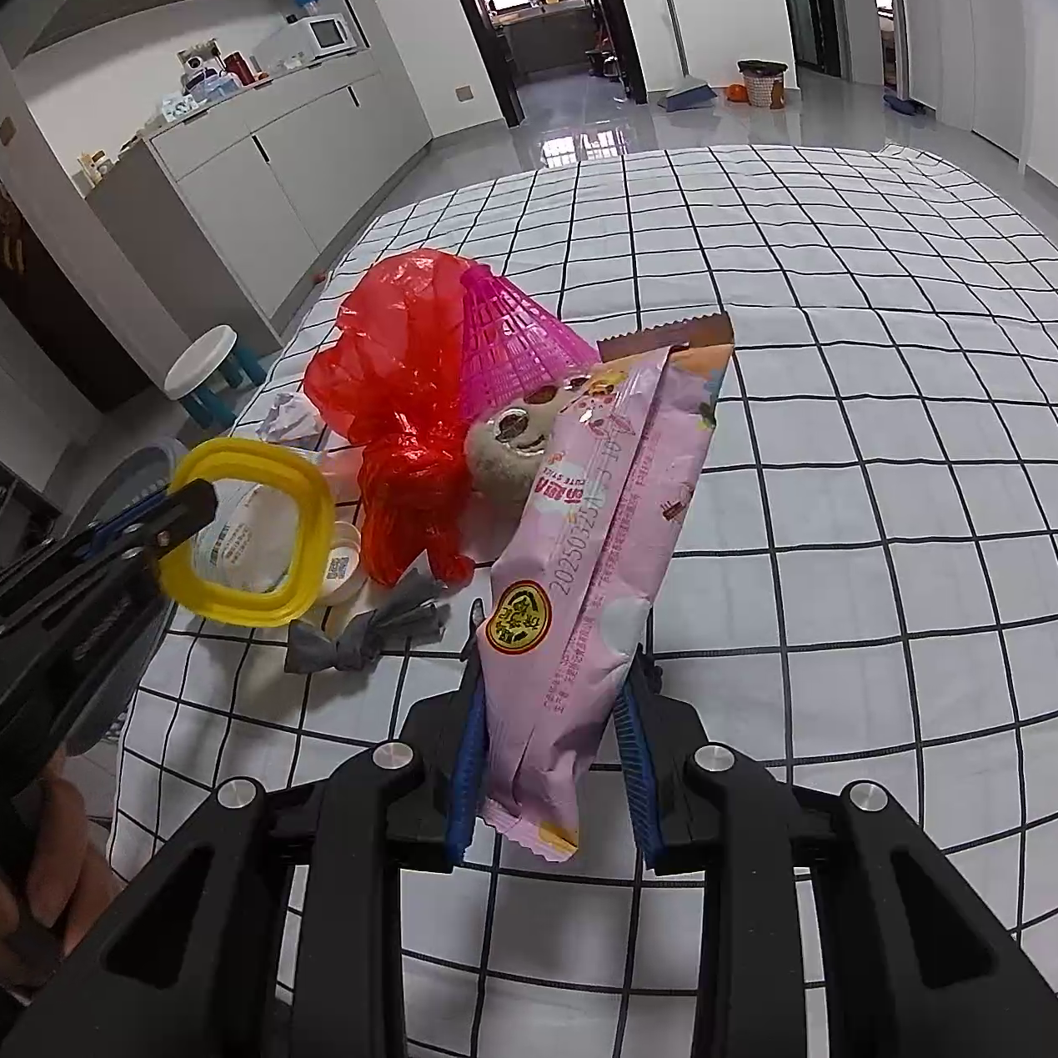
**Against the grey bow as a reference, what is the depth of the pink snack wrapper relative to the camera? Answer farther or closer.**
Closer

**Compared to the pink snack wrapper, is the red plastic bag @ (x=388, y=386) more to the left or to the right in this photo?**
Left

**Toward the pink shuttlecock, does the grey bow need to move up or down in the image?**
Up

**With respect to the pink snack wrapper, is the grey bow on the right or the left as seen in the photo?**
Left

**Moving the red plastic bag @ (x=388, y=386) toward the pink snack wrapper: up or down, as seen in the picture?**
Down

